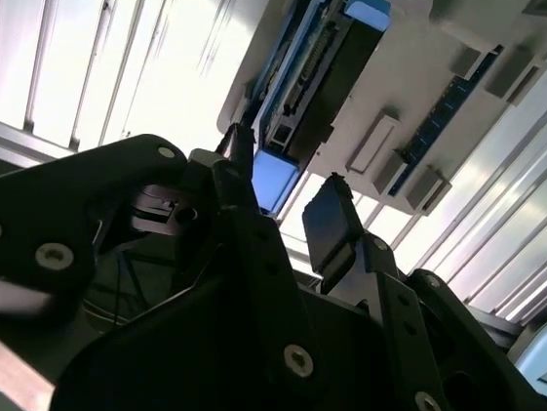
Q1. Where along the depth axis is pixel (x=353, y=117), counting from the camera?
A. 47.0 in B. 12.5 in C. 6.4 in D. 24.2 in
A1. B

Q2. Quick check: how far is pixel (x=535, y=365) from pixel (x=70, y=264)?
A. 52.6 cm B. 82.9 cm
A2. A

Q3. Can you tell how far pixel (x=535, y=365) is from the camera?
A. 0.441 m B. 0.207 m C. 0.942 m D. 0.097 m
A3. A

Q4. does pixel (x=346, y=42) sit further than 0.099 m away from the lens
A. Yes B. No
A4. A

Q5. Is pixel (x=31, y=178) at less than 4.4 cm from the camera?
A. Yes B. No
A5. B

